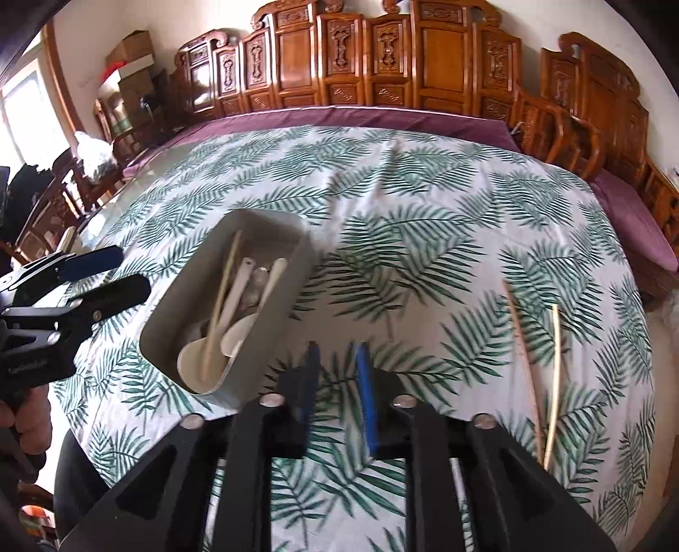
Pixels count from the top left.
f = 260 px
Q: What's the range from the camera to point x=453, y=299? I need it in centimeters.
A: about 25.3 cm
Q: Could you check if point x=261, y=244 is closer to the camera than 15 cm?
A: no
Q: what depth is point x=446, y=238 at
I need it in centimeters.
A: about 30.3 cm
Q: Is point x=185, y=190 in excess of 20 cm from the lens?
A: yes
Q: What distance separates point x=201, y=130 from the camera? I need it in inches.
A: about 45.1 in
